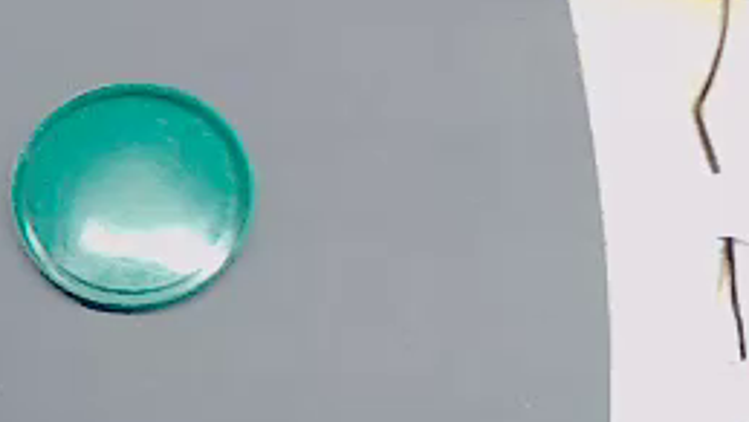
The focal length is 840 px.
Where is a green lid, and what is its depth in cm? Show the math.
Position in the image: (128, 180)
Edges: (36, 260), (231, 130)
Size in pixels = √((231 − 36)² + (260 − 130)²) = 234 px
Physical size ≈ 8.5 cm
Distance = focal length × physical size / size in pixels = 840 × 8.5 / 234 = 30.5 cm
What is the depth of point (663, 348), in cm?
26.2
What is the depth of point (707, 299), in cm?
27.1
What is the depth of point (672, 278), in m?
0.276
